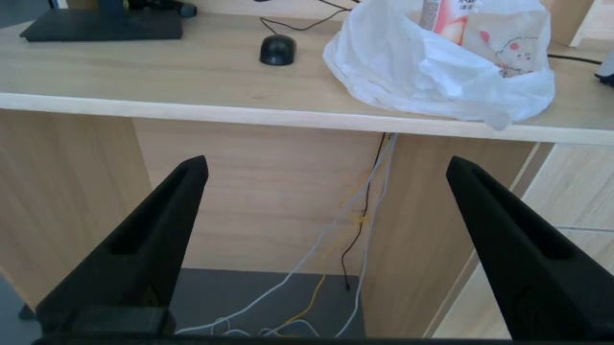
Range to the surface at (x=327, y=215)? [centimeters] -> About 102.4 centimeters.
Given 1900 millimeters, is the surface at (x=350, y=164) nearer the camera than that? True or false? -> True.
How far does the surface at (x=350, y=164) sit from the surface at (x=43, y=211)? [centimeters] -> About 71.5 centimeters.
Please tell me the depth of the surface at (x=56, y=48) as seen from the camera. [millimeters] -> About 462 millimeters.
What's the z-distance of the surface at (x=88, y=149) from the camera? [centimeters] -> About 68.5 centimeters.
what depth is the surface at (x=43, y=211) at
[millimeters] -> About 622 millimeters.
